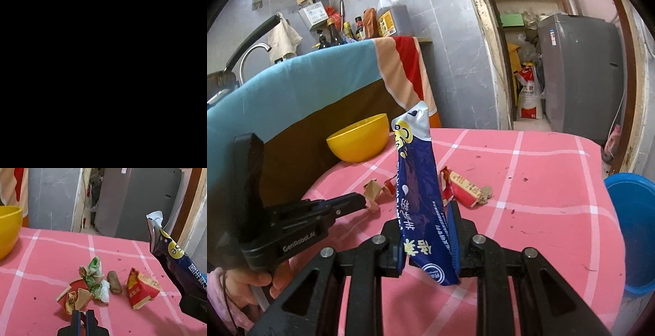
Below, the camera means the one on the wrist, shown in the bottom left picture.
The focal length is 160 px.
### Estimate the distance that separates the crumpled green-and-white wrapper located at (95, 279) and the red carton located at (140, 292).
Around 2.6 inches, point to point.

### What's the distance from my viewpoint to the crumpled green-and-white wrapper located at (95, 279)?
The depth is 6.0 inches.

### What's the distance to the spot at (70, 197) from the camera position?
25.2 inches or so.

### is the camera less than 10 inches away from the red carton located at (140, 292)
yep

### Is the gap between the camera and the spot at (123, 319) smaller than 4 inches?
nope

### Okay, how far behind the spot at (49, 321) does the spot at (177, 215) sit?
It's 40.9 inches deeper.

